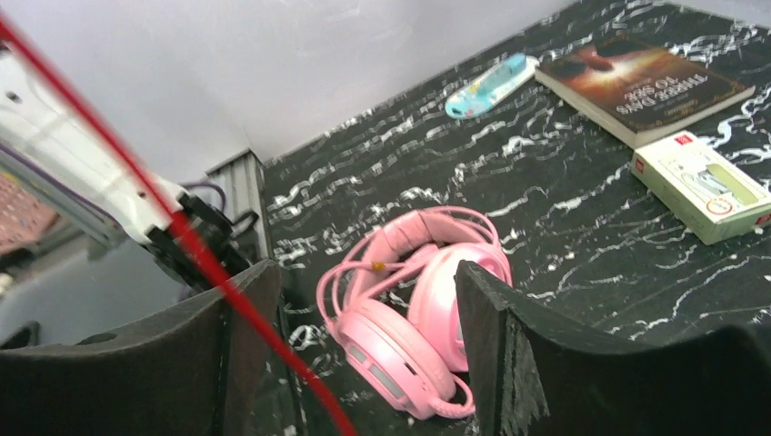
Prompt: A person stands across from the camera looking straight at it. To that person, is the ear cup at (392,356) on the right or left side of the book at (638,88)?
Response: right

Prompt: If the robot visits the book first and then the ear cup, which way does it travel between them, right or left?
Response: left

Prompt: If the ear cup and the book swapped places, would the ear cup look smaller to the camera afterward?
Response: yes

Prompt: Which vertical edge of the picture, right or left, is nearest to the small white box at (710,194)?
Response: right

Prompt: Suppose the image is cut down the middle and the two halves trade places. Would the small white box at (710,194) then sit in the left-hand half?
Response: yes

